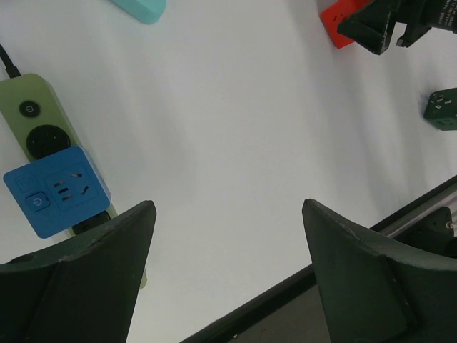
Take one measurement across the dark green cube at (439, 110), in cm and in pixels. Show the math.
True size ~ 7.0 cm
Opposite edges: (439, 91), (439, 129)
Size in pixels = 129 - 91 = 38 px
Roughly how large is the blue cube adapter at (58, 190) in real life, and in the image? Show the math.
True size ~ 5.9 cm
Opposite edges: (43, 158), (74, 225)
Size in pixels = sqrt((74 - 43)**2 + (225 - 158)**2) = 74 px
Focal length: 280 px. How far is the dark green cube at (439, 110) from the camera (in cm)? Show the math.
Distance = focal length * true size / size in pixels = 280 * 7.0 / 38 = 51.6 cm
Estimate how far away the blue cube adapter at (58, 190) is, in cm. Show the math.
Distance = focal length * true size / size in pixels = 280 * 5.9 / 74 = 22.3 cm
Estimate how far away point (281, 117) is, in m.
0.39
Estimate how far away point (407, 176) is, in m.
0.51
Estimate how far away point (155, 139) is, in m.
0.33
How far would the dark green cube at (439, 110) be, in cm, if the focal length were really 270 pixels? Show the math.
Distance = focal length * true size / size in pixels = 270 * 7.0 / 38 = 49.7 cm
